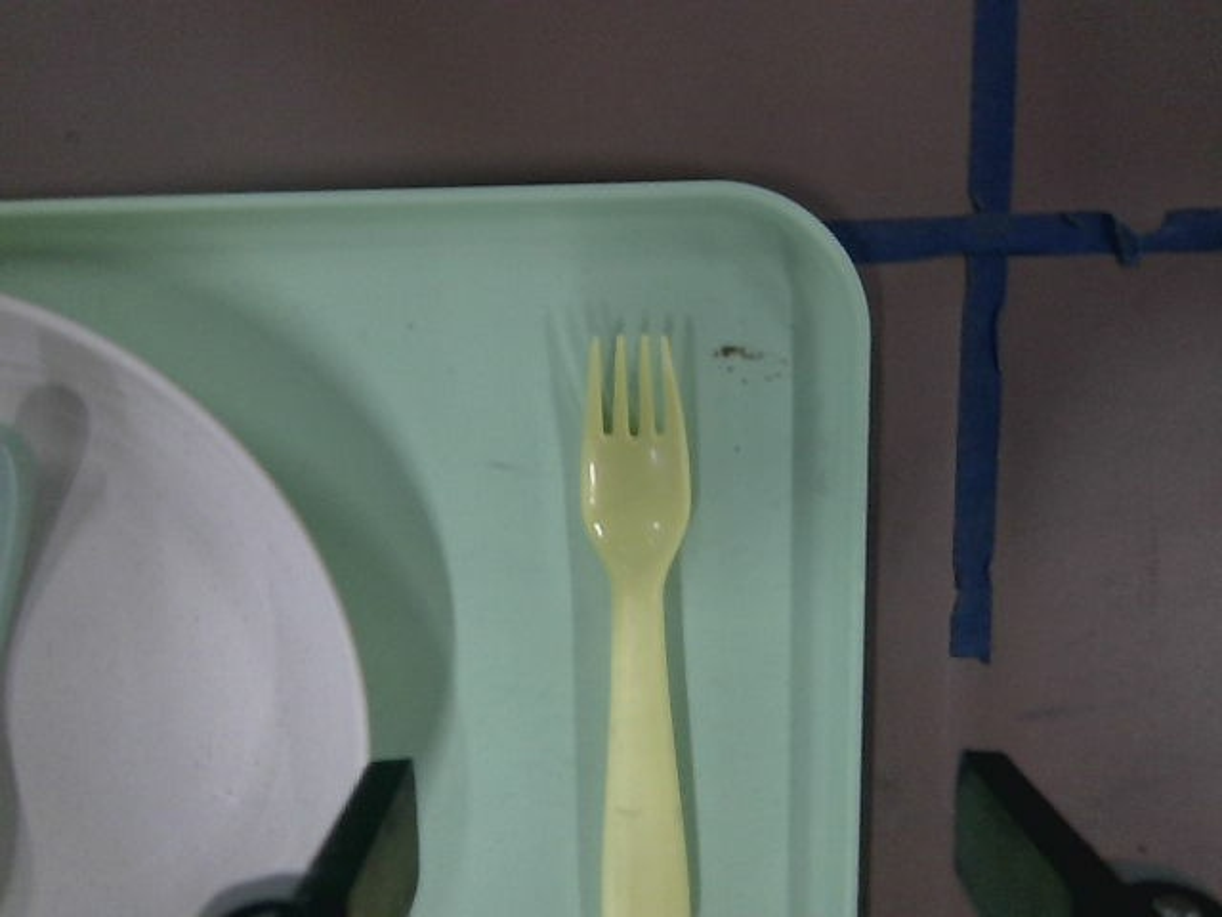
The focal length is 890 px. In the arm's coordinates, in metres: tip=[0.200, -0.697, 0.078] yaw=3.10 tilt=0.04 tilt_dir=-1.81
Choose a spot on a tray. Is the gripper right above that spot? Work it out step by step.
Tray: at (388, 342)
Going straight down, the gripper lands at: (662, 678)
Error right in the image: about -0.062 m
Error up in the image: about 0.081 m
Image right, in the arm's axes = (cos(yaw), sin(yaw)) = (cos(3.10), sin(3.10)) = (-0.999, 0.042)
Image up, in the arm's axes = (-sin(yaw), cos(yaw)) = (-0.042, -0.999)
Move = error right * image right + error up * image up = -0.062 * (-0.999, 0.042) + 0.081 * (-0.042, -0.999) = (0.059, -0.084) m
New position = tip + move = (0.200, -0.697) + (0.059, -0.084) = (0.259, -0.781) m
Distance to move = sqrt(0.059^2 + (-0.084)^2) = 0.103 m
Lined up (within 0.02 m)? 0.103 >= 0.02, so no
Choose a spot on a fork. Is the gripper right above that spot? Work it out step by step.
Fork: at (634, 472)
Going straight down, the gripper lands at: (662, 678)
Error right in the image: about -0.006 m
Error up in the image: about 0.051 m
Image right, in the arm's axes = (cos(yaw), sin(yaw)) = (cos(3.10), sin(3.10)) = (-0.999, 0.042)
Image up, in the arm's axes = (-sin(yaw), cos(yaw)) = (-0.042, -0.999)
Move = error right * image right + error up * image up = -0.006 * (-0.999, 0.042) + 0.051 * (-0.042, -0.999) = (0.004, -0.051) m
New position = tip + move = (0.200, -0.697) + (0.004, -0.051) = (0.204, -0.748) m
Distance to move = sqrt(0.004^2 + (-0.051)^2) = 0.051 m
Lined up (within 0.02 m)? 0.051 >= 0.02, so no
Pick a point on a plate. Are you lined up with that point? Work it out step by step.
Plate: at (184, 740)
Going straight down, the gripper lands at: (662, 678)
Error right in the image: about -0.118 m
Error up in the image: about -0.014 m
Image right, in the arm's axes = (cos(yaw), sin(yaw)) = (cos(3.10), sin(3.10)) = (-0.999, 0.042)
Image up, in the arm's axes = (-sin(yaw), cos(yaw)) = (-0.042, -0.999)
Move = error right * image right + error up * image up = -0.118 * (-0.999, 0.042) + (-0.014) * (-0.042, -0.999) = (0.118, 0.009) m
New position = tip + move = (0.200, -0.697) + (0.118, 0.009) = (0.318, -0.688) m
Distance to move = sqrt(0.118^2 + 0.009^2) = 0.118 m
Lined up (within 0.02 m)? 0.118 >= 0.02, so no
